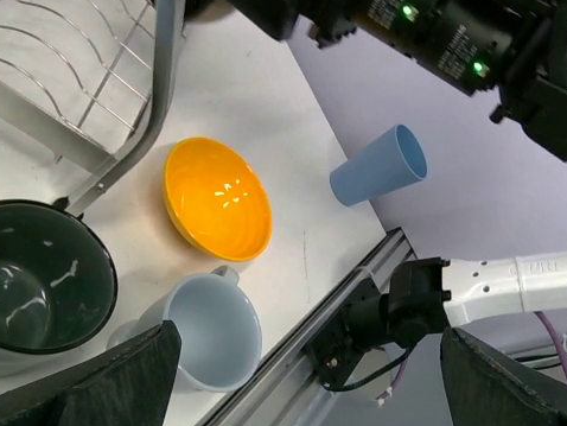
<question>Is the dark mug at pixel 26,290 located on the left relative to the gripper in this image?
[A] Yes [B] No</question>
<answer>[A] Yes</answer>
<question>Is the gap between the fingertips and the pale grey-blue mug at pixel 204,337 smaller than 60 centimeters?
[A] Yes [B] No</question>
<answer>[A] Yes</answer>
